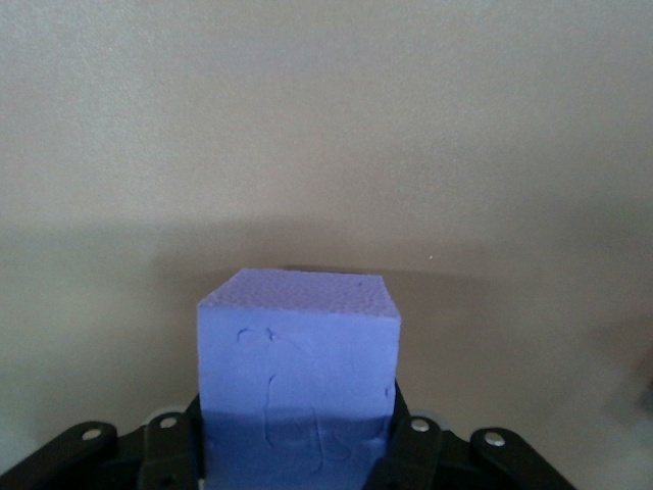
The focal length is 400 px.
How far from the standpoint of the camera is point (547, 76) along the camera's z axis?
165mm

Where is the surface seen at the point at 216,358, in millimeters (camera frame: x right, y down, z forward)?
(-33, 31, 114)

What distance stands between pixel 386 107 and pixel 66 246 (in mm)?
168

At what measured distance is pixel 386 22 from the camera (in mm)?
160

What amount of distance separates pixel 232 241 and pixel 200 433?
94 millimetres

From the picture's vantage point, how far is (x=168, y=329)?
0.208m

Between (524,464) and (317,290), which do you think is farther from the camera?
(317,290)

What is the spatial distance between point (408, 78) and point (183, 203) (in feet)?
0.382

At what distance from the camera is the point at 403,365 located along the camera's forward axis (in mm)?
212

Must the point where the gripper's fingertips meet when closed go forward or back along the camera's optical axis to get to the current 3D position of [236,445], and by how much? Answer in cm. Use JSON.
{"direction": "back", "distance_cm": 4.6}

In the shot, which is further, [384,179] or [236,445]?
[384,179]

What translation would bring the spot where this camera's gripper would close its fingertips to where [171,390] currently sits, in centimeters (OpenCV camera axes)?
(-7.8, 1.7, 5.6)

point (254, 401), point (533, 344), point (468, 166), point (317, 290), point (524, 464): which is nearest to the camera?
point (524, 464)

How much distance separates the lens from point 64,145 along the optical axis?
7.04 inches

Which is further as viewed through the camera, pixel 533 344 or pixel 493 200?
pixel 533 344

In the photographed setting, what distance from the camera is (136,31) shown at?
0.163 metres

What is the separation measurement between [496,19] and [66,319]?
9.82 inches

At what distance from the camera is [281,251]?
193 mm

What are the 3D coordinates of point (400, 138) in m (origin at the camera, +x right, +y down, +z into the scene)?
(0.031, -0.049, 0.175)

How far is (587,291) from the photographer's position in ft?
0.644

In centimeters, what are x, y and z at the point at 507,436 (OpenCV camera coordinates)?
(4.8, 5.0, 10.6)

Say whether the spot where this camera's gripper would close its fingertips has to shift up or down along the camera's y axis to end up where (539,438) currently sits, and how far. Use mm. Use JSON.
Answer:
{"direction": "down", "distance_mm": 46}

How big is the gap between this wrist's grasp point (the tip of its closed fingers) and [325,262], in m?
0.064

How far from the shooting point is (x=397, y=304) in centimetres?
20.1

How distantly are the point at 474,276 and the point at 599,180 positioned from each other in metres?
0.070

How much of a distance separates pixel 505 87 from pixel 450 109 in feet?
0.079

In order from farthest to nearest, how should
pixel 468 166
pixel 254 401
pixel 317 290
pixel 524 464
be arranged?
pixel 468 166
pixel 317 290
pixel 254 401
pixel 524 464
